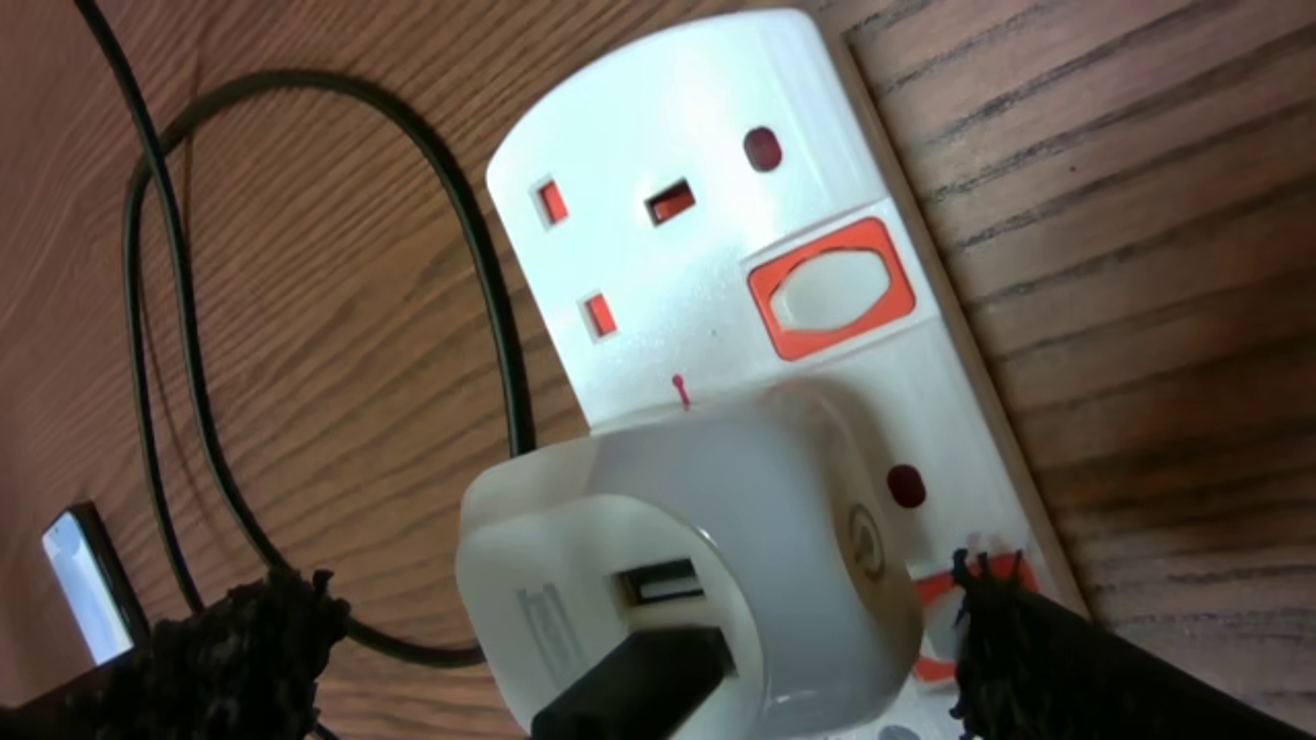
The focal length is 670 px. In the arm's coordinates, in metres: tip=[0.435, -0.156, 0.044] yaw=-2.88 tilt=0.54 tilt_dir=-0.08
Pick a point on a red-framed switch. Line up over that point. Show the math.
Red-framed switch: at (831, 292)
Going straight down, the gripper lands at: (651, 612)
Gap right in the image ≈ 0.015 m
Gap up in the image ≈ 0.044 m
Image right, in the arm's axes = (cos(yaw), sin(yaw)) = (cos(-2.88), sin(-2.88)) = (-0.966, -0.259)
Image up, in the arm's axes = (-sin(yaw), cos(yaw)) = (0.259, -0.966)
Move = gap right × image right + gap up × image up = 0.015 × (-0.966, -0.259) + 0.044 × (0.259, -0.966) = (-0.003, -0.046) m
Goal = tip + move = (0.435, -0.156) + (-0.003, -0.046) = (0.432, -0.202) m
Length of the move = √((-0.003)² + (-0.046)²) = 0.046 m
Lined up to begin with (within 0.02 m)? 0.046 ≥ 0.02, so no
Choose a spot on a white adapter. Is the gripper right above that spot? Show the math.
White adapter: at (698, 556)
Going straight down, the gripper lands at: (651, 612)
Gap right in the image ≈ 0.010 m
Gap up in the image ≈ 0.016 m
Image right, in the arm's axes = (cos(yaw), sin(yaw)) = (cos(-2.88), sin(-2.88)) = (-0.966, -0.259)
Image up, in the arm's axes = (-sin(yaw), cos(yaw)) = (0.259, -0.966)
Move = gap right × image right + gap up × image up = 0.010 × (-0.966, -0.259) + 0.016 × (0.259, -0.966) = (-0.006, -0.018) m
Goal = tip + move = (0.435, -0.156) + (-0.006, -0.018) = (0.429, -0.174) m
Length of the move = √((-0.006)² + (-0.018)²) = 0.019 m
Lined up (within 0.02 m)? 0.019 < 0.02, so yes
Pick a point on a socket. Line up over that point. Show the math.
Socket: at (722, 142)
Going straight down, the gripper lands at: (651, 612)
Gap right in the image ≈ -0.003 m
Gap up in the image ≈ 0.065 m
Image right, in the arm's axes = (cos(yaw), sin(yaw)) = (cos(-2.88), sin(-2.88)) = (-0.966, -0.259)
Image up, in the arm's axes = (-sin(yaw), cos(yaw)) = (0.259, -0.966)
Move = gap right × image right + gap up × image up = -0.003 × (-0.966, -0.259) + 0.065 × (0.259, -0.966) = (0.020, -0.062) m
Goal = tip + move = (0.435, -0.156) + (0.020, -0.062) = (0.455, -0.218) m
Length of the move = √(0.020² + (-0.062)²) = 0.065 m
Lined up to begin with (within 0.02 m)? 0.065 ≥ 0.02, so no
